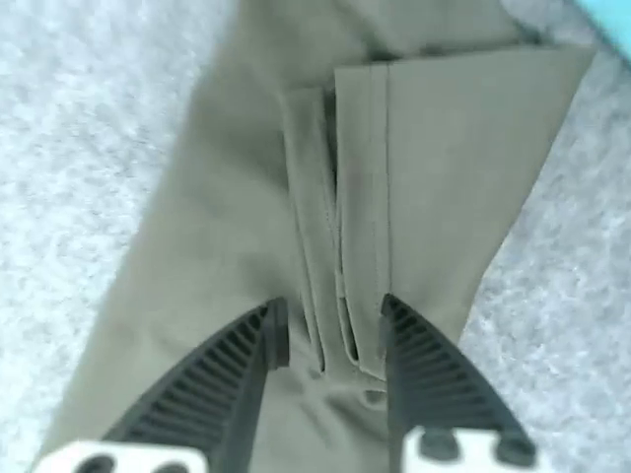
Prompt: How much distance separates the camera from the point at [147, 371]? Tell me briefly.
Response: Looks like 17.6 centimetres.

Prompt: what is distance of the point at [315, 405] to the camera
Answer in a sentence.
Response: The depth is 17.2 centimetres.

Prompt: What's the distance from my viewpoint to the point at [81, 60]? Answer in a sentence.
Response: It's 19.2 centimetres away.

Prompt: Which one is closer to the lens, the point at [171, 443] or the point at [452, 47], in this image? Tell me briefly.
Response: The point at [171, 443].

